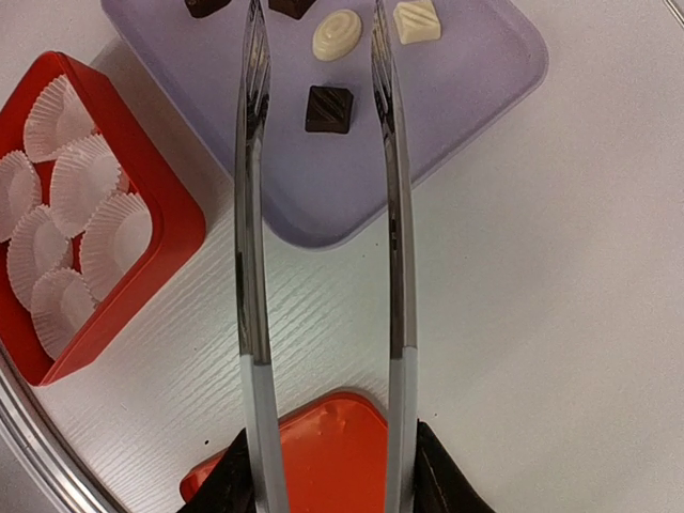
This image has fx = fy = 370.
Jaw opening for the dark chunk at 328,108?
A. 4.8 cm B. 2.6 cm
B.
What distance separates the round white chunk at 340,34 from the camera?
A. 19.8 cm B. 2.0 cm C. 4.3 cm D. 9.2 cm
A.
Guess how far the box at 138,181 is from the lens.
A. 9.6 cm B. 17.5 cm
B.
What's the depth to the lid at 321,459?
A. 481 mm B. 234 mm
B.
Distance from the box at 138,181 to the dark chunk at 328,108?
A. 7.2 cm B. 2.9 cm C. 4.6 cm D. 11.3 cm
D.
